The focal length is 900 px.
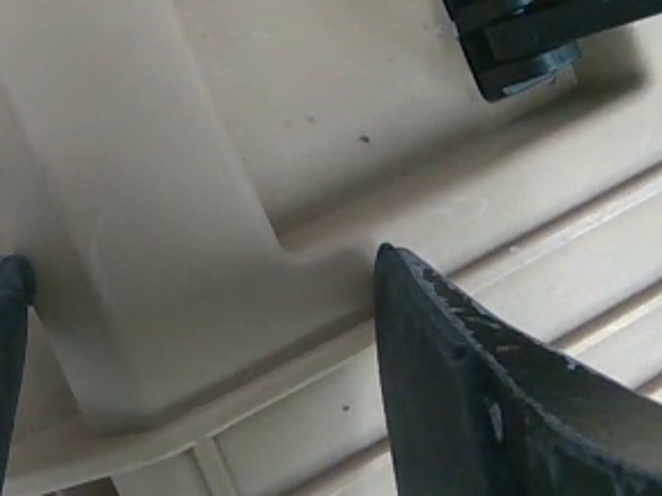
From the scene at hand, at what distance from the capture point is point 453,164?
0.568 feet

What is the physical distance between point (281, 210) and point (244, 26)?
0.114 feet

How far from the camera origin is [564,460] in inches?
3.00

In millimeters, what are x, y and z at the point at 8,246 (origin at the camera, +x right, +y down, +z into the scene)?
(-53, 0, 143)

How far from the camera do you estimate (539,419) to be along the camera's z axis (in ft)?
0.28

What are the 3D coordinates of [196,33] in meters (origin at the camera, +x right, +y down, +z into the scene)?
(-0.025, -0.039, 0.160)

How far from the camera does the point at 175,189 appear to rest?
0.14 meters

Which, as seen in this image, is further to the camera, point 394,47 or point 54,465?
point 394,47

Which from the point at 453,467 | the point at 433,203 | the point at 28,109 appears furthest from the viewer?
the point at 433,203

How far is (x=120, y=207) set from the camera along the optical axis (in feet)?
0.45

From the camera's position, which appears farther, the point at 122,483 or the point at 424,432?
the point at 122,483

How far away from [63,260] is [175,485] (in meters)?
0.04

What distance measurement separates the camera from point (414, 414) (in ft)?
0.41

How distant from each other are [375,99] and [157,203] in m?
0.05

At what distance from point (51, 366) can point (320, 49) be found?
76mm

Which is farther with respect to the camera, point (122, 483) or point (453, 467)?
point (122, 483)

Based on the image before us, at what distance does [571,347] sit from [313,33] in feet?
0.24

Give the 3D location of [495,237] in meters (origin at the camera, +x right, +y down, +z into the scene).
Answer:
(0.029, -0.002, 0.167)

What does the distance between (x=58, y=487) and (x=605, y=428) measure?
0.09 meters

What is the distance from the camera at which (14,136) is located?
0.13 meters

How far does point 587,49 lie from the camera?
18.1 centimetres

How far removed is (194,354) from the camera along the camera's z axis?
0.472 feet

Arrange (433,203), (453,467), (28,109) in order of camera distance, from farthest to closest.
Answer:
(433,203), (28,109), (453,467)
